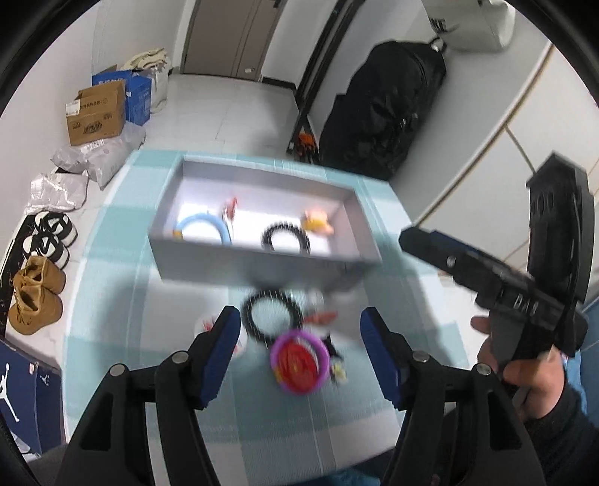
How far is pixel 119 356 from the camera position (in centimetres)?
12.5

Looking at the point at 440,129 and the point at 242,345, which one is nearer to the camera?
the point at 242,345

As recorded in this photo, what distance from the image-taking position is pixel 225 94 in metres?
1.445

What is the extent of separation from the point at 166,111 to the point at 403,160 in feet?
4.637

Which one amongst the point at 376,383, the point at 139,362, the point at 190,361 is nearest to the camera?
the point at 190,361

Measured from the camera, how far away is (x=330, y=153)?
1.914ft

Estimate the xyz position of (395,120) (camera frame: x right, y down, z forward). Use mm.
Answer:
(213, -296, 414)

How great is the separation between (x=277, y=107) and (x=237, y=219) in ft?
5.658

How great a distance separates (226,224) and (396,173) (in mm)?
519

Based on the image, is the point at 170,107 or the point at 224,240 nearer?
the point at 224,240

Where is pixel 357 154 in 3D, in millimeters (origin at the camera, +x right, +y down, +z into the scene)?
(144, -247, 514)

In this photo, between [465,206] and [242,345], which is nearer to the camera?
[242,345]

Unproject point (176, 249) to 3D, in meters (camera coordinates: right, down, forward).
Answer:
(-0.085, -0.003, 0.144)

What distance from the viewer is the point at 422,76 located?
12.51 inches

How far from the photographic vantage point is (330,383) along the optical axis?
0.570 ft

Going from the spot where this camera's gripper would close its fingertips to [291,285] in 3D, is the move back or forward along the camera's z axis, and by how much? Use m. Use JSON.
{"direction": "forward", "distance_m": 0.071}

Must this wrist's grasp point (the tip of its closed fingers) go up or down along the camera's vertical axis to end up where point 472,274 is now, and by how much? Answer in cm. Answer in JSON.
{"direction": "up", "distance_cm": 2.4}

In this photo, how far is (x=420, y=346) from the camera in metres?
0.221

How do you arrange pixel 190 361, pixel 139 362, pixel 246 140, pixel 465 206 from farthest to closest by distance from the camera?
1. pixel 246 140
2. pixel 465 206
3. pixel 139 362
4. pixel 190 361

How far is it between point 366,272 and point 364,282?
0.056 meters

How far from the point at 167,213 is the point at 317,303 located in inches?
6.27

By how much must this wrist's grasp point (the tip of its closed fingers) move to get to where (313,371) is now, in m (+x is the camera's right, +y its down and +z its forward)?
(0.012, 0.060, 0.039)

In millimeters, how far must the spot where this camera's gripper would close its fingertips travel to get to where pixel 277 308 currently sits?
73

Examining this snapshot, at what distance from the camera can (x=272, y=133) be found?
1242mm

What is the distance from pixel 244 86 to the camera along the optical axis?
5.473 ft

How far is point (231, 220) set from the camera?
0.229 meters

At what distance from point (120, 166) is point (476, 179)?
1.229m
